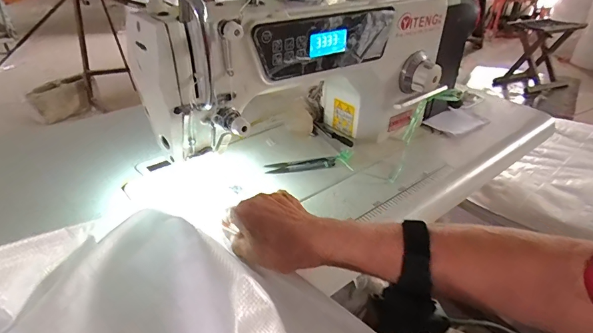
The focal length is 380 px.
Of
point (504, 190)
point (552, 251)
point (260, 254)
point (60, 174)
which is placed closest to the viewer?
point (552, 251)

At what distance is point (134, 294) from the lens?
30.5 cm

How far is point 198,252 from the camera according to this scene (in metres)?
0.31

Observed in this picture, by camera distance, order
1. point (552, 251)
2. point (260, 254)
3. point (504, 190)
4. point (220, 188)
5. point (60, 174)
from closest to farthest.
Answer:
point (552, 251), point (260, 254), point (220, 188), point (60, 174), point (504, 190)

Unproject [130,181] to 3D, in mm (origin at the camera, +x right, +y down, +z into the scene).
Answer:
(-225, 20, 518)

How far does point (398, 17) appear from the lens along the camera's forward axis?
500mm

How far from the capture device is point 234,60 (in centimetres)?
38.9

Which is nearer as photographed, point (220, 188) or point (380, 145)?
point (220, 188)

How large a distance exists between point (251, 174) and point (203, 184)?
0.07 metres

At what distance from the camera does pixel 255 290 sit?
0.30 meters

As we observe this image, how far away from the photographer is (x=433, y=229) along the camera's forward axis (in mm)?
334

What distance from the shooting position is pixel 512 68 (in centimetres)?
169.7

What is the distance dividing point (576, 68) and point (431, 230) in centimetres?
219.3

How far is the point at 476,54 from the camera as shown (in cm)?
211.7

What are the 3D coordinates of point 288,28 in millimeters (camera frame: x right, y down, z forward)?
(-9, -147, 407)

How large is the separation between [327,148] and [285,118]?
0.314ft

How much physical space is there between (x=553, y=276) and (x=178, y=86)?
353 millimetres

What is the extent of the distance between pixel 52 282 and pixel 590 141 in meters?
1.10

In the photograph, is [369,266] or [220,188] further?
[220,188]

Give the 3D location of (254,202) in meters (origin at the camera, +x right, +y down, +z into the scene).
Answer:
(-0.041, 0.036, 0.377)

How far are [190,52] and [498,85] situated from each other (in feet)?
5.50

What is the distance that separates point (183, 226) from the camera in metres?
0.35

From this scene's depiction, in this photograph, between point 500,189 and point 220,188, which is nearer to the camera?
point 220,188
